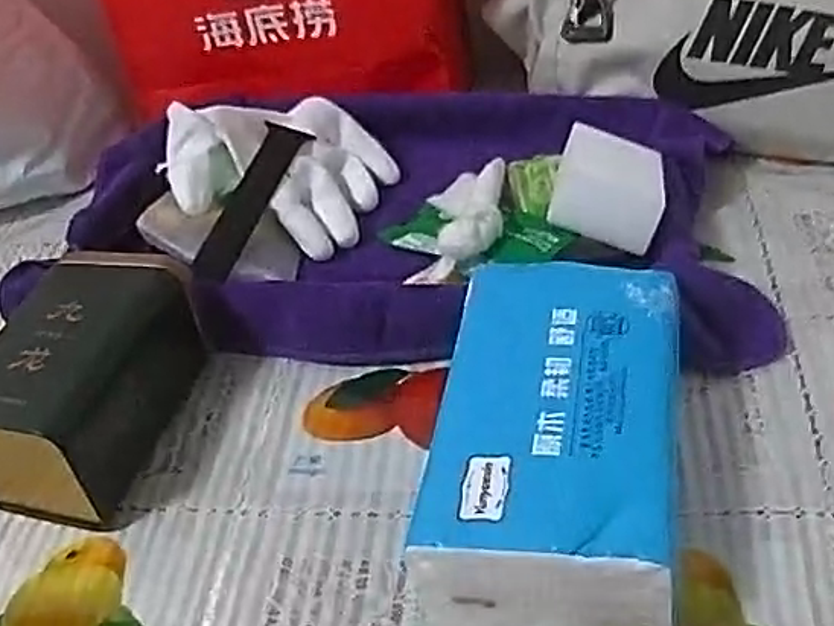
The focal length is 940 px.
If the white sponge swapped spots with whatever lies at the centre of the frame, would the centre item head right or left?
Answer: right
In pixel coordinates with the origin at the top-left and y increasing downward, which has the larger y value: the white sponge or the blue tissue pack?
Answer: the blue tissue pack
